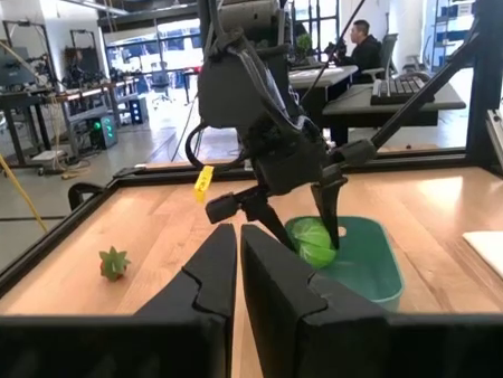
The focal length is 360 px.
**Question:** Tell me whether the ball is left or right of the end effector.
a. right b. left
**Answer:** a

